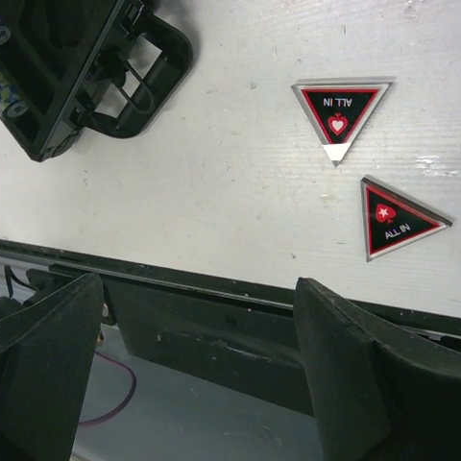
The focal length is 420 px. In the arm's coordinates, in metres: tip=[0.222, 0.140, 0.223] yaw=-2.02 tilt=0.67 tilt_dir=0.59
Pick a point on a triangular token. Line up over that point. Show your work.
Triangular token: at (339, 103)
Going straight down, the gripper lands at: (368, 126)
Error right in the image ≈ -0.023 m
Error up in the image ≈ 0.014 m
Image right, in the arm's axes = (cos(yaw), sin(yaw)) = (cos(-2.02), sin(-2.02)) = (-0.434, -0.901)
Image up, in the arm's axes = (-sin(yaw), cos(yaw)) = (0.901, -0.434)
Move = error right * image right + error up * image up = -0.023 * (-0.434, -0.901) + 0.014 * (0.901, -0.434) = (0.023, 0.015) m
Target = tip + move = (0.222, 0.140) + (0.023, 0.015) = (0.245, 0.155) m
Length of the move = sqrt(0.023^2 + 0.015^2) = 0.027 m
Already lined up (within 0.02 m)? 0.027 >= 0.02, so no
